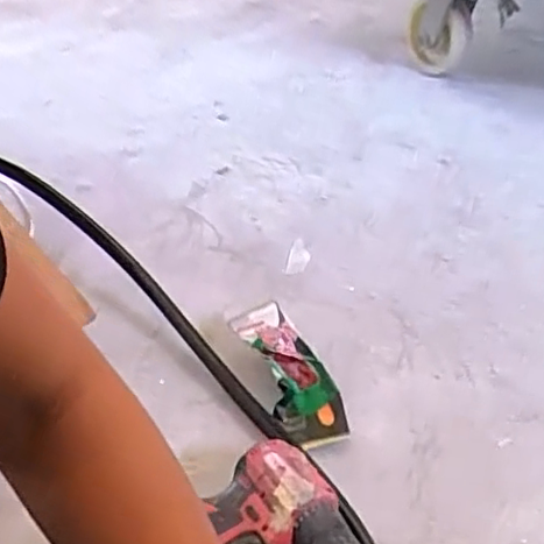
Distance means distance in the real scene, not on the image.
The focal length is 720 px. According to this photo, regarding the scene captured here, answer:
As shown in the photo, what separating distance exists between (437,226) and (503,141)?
0.299 m

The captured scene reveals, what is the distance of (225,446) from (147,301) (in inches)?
8.07

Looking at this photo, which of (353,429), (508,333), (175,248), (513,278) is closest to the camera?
(353,429)

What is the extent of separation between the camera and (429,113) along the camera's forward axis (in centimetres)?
126.2

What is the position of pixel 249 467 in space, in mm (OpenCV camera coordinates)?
(-18, 159, 572)

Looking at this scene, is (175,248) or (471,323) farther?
(175,248)

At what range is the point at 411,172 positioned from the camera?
1131mm

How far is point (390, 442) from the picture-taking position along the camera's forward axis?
656mm

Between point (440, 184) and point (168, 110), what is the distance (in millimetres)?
577

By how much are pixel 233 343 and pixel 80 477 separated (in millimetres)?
459

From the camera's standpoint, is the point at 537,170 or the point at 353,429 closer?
the point at 353,429

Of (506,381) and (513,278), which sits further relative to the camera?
(513,278)

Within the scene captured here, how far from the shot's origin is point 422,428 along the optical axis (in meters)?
0.675

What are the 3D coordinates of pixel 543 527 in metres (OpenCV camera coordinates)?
(0.224, 0.209, 0.566)

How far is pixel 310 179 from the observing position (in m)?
1.114

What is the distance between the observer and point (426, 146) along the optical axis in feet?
3.885

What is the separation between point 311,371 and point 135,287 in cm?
23.4

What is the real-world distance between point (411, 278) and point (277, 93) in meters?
0.673

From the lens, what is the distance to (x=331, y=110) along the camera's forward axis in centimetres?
137.8

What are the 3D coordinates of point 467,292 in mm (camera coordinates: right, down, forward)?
(229, 25, 845)

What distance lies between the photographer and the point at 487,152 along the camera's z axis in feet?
3.827

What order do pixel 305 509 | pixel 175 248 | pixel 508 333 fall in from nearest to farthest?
pixel 305 509
pixel 508 333
pixel 175 248

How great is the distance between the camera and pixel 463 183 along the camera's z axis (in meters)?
1.101
